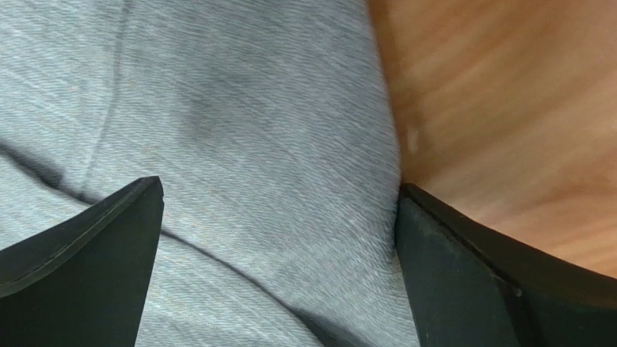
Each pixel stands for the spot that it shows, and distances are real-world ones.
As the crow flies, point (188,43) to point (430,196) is 75 mm.
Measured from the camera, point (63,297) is 83 mm away.
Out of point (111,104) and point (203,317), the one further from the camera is point (203,317).
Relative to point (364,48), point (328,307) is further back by 55 mm.
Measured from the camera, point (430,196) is 123 mm away.
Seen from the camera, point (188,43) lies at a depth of 137 mm.
